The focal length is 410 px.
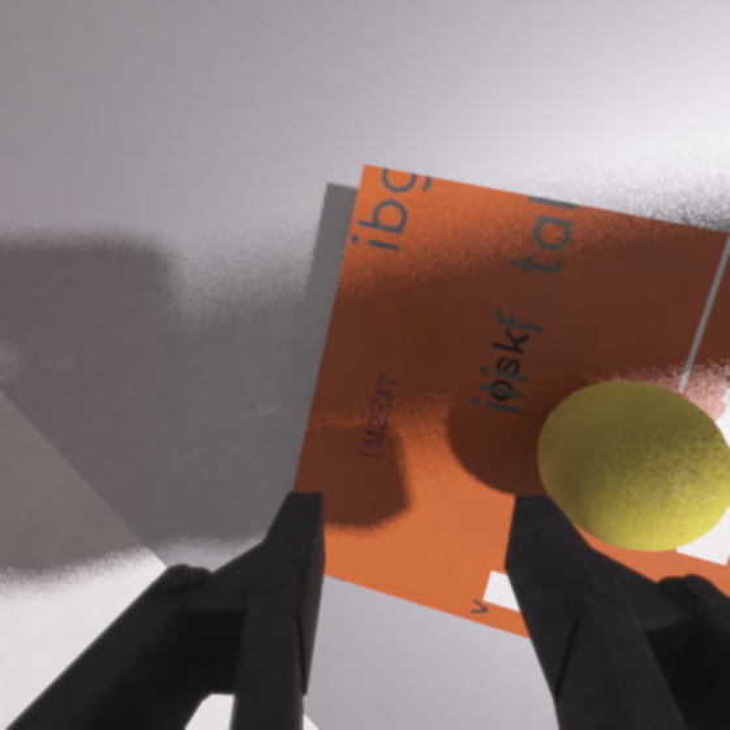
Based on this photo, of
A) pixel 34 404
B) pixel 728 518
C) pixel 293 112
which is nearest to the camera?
pixel 728 518

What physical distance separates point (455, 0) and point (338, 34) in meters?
0.04

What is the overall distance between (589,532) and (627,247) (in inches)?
3.26

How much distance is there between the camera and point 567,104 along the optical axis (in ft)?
0.45

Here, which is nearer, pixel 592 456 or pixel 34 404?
pixel 592 456

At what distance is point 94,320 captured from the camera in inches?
6.72

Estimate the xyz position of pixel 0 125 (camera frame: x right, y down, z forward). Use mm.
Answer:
(-151, -99, 169)

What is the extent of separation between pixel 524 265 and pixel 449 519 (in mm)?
86

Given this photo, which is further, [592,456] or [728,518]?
[728,518]

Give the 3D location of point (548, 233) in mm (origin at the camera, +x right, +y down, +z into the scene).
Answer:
(56, -40, 124)

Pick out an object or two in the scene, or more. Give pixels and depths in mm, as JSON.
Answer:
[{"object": "book", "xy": [485, 372], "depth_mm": 131}, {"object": "ball", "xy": [635, 466], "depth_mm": 88}]

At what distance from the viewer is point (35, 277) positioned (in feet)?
0.57

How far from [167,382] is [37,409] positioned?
0.06 meters

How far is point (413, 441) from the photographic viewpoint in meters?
0.14

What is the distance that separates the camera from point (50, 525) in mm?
183

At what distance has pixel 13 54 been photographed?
0.17 metres

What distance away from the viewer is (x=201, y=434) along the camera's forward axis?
0.17 m

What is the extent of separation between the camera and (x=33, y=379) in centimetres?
17.7
